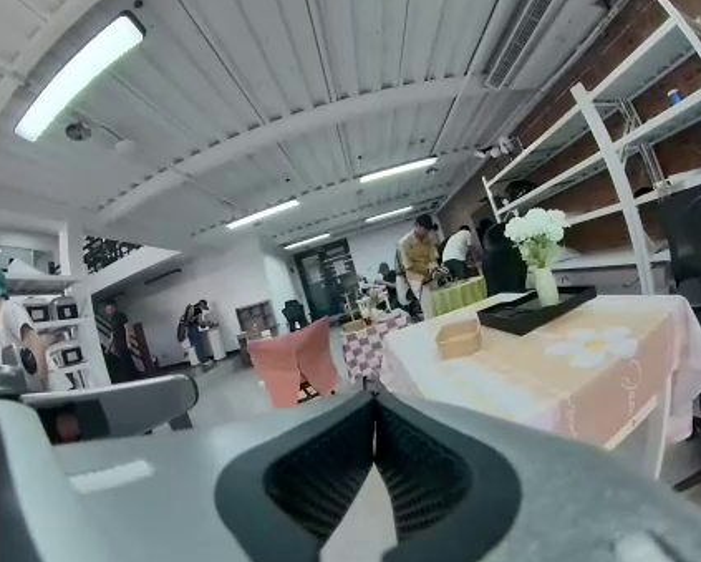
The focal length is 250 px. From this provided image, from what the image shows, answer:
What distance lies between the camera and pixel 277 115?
7.334ft

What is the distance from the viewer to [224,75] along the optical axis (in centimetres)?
156.4

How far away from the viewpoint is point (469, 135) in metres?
3.462

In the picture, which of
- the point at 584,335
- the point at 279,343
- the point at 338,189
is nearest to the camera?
the point at 584,335

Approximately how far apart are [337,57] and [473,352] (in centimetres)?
238.6

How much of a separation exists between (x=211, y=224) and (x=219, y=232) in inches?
13.76

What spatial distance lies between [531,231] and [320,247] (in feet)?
16.780

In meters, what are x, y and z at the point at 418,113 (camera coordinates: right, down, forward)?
(0.823, -2.121, 2.705)

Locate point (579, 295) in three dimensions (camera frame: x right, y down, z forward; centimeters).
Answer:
(61.3, 4.7, 51.6)

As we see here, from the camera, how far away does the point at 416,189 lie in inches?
210.50

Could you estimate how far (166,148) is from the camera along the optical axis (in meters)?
2.124

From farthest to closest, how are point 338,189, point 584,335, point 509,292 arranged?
point 338,189, point 509,292, point 584,335

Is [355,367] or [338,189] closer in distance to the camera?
[355,367]

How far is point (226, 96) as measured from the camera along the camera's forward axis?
70.53 inches

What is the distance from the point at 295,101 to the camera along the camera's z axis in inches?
83.45

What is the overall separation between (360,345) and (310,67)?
7.947ft

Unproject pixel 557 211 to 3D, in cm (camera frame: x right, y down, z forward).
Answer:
(52.0, -17.4, 49.4)

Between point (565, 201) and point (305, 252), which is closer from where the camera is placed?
point (565, 201)

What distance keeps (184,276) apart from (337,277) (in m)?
3.475

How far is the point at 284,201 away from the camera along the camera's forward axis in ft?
11.857

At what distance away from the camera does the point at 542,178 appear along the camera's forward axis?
8.274 feet

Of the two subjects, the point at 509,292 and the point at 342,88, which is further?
the point at 342,88

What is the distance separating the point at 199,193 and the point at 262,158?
3.644ft
